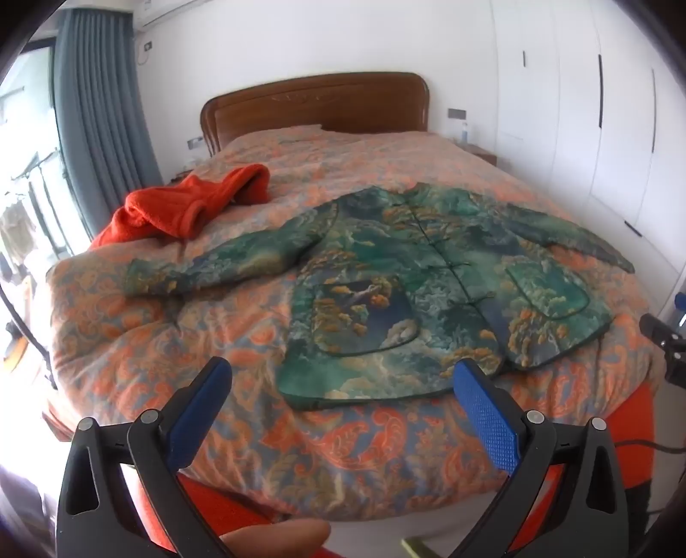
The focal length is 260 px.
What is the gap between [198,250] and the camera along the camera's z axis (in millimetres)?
586

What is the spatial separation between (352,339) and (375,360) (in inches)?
1.64

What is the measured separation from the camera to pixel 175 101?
1644 mm

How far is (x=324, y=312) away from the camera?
1.187ft

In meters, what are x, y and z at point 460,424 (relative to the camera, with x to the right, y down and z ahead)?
(0.133, 0.155, 0.243)

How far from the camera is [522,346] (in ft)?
0.90

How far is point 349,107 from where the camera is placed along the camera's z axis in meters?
1.79

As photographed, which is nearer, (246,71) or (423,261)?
(423,261)

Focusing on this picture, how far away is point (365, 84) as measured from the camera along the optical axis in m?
1.67

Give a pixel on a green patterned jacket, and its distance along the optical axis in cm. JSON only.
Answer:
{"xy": [412, 279], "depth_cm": 40.2}

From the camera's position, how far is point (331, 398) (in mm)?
265

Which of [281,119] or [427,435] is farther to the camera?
[281,119]

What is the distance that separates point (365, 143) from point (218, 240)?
1.33 m

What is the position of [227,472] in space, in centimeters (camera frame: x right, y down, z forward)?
(-12.5, 20.8, 22.1)

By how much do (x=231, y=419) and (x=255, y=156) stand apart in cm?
173.0

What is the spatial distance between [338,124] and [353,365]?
83.14 inches

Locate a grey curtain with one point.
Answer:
[99, 107]

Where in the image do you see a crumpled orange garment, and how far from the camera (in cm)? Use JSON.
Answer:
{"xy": [188, 202], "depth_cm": 64.9}

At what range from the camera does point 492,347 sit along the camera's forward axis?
0.900 ft

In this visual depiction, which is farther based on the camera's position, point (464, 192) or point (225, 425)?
point (464, 192)

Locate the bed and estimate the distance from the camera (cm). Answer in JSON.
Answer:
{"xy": [343, 438], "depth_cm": 25.4}
